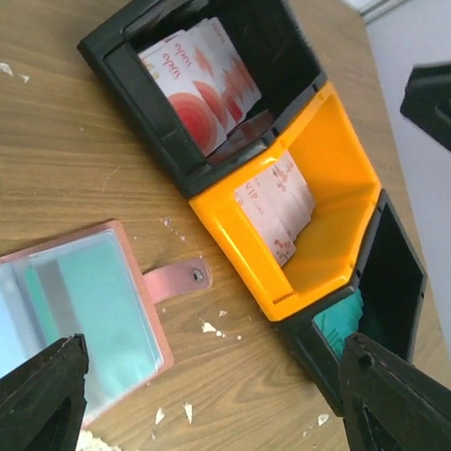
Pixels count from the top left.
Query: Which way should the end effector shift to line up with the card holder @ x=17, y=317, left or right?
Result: Left
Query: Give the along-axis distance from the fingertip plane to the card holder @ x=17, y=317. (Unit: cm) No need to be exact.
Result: 8 cm
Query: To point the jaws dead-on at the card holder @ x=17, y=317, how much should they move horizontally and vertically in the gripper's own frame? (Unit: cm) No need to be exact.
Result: 10 cm to the left, then 5 cm down
